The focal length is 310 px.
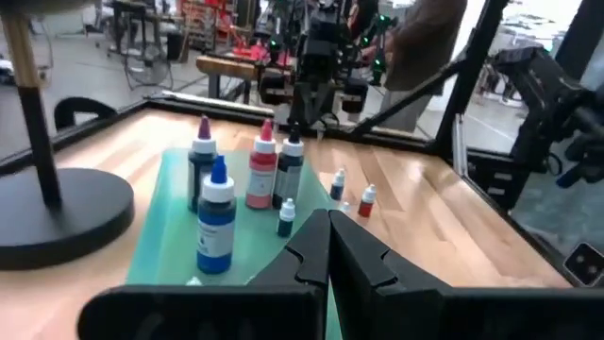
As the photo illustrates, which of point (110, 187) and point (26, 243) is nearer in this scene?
point (26, 243)

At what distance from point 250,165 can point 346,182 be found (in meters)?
0.208

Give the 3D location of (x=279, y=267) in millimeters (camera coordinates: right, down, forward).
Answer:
(-5, 20, 65)

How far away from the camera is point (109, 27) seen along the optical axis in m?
4.119

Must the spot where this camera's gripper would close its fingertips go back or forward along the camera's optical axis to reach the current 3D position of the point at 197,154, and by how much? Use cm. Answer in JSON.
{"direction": "forward", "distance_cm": 24.1}

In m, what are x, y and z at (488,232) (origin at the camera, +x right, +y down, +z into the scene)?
(0.282, 0.091, 0.465)

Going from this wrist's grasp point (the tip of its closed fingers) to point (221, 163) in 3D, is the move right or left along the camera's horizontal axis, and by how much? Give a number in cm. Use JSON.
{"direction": "left", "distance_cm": 7.9}

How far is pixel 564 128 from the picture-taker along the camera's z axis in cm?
74.7

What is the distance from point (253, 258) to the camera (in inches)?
12.91

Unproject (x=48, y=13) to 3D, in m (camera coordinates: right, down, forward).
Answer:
(-0.209, -0.130, 0.247)

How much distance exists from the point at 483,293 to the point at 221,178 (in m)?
0.242

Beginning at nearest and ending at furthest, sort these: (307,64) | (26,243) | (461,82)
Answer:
(26,243) < (307,64) < (461,82)

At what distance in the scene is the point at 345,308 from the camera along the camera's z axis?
3.17 inches

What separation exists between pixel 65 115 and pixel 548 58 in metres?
1.122

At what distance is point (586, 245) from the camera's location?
0.370 m

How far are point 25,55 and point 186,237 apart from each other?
0.702ft

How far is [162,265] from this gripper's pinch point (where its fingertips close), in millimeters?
250

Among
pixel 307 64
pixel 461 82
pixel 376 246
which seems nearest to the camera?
pixel 376 246

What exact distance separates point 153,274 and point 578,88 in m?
0.896

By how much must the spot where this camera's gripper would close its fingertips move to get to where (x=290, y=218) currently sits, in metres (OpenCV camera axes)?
(-0.027, 0.034, 0.252)

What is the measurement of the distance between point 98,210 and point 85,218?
0.017 m

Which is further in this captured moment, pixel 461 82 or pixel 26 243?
pixel 461 82

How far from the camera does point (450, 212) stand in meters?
0.503

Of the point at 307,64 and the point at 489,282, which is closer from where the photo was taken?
the point at 489,282

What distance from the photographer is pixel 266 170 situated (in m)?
0.389

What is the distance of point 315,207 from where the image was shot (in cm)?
44.2

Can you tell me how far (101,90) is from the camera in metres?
3.030
